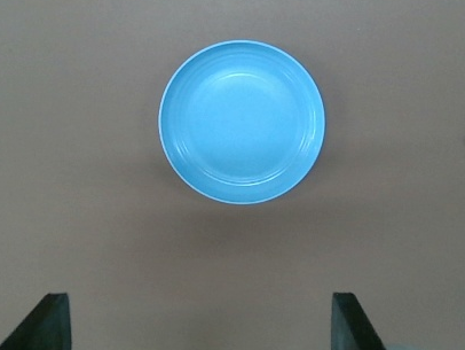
How far laterally do the gripper fingers have to travel to be aligned with the blue plate located at 241,118 in cm? Return JSON. Use signs: + is right.
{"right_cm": 2.3}
To aim at the blue plate located at 241,118, must I shift up or down in what my camera sees? Return JSON.
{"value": "up"}
Along the approach direction, how far must the gripper still advance to reach the blue plate located at 241,118 in cm? Return JSON.
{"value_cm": 38.6}
